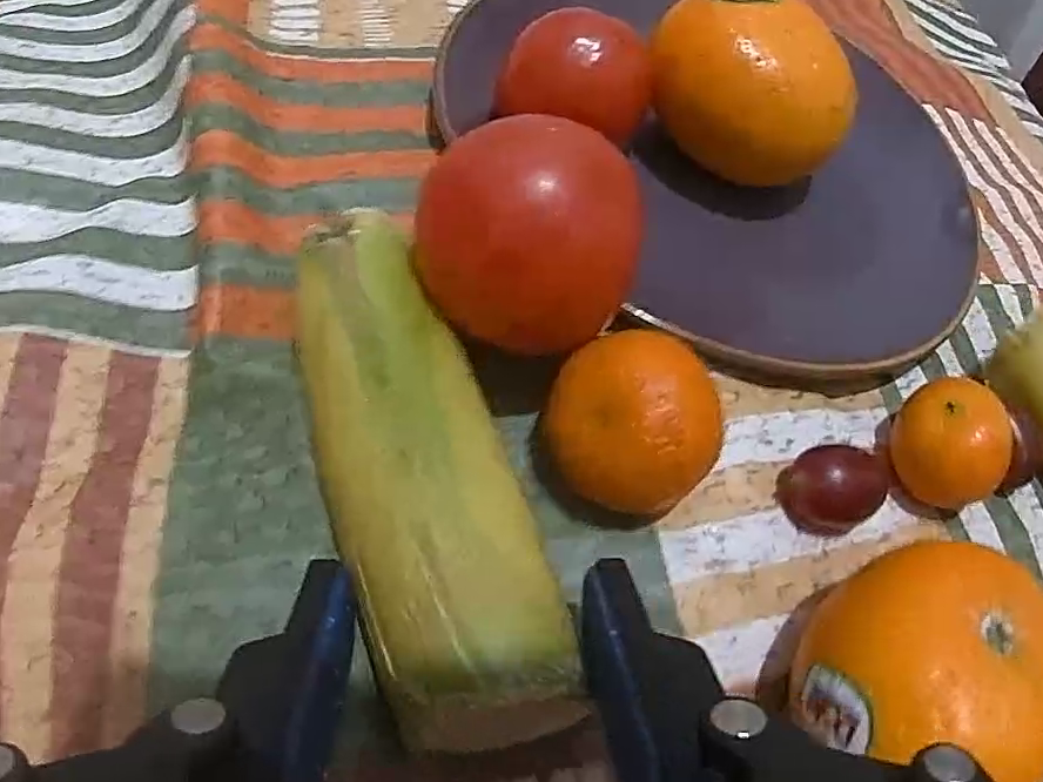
### Sweeping a ruler's edge bottom-to-top across the picture, which object does it meet first, the large orange at (x=753, y=82) or the bigger tomato at (x=525, y=247)?
The bigger tomato.

### Is pulling the bigger tomato at (x=525, y=247) to the right in the photo a way to move it away from the large orange at (x=753, y=82)?
No.

### If a plate must go to the right of both the bigger tomato at (x=525, y=247) and the large orange at (x=753, y=82) in the image, which one must it go beside, the large orange at (x=753, y=82) or the bigger tomato at (x=525, y=247)?
The large orange.

